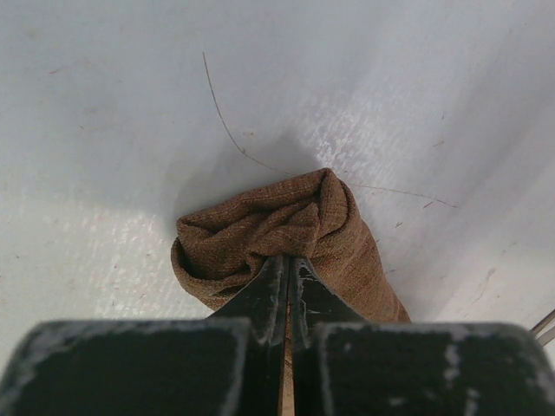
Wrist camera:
[request] Looking at this photo, what's the depth of the spot at column 291, row 297?
[reply] Around 9.5 centimetres
[request] Looking at this photo, what's the depth of the spot at column 165, row 61?
[reply] Around 10.2 centimetres
[request] Looking at this photo, what's the depth of the spot at column 6, row 120?
[reply] Around 9.6 centimetres
[request] Looking at this photo, what's the depth of the spot at column 408, row 83?
[reply] Around 14.1 centimetres
[request] Looking at this photo, what's the depth of the spot at column 37, row 195?
[reply] Around 10.9 centimetres
[request] Looking at this photo, what's the depth of the spot at column 207, row 26?
[reply] Around 10.2 centimetres
[request] Camera-to-spot at column 4, row 111 range?
[reply] Around 9.4 centimetres
[request] Could you work out the distance between the spot at column 37, row 195 and the spot at column 165, row 61?
[reply] Around 5.3 centimetres
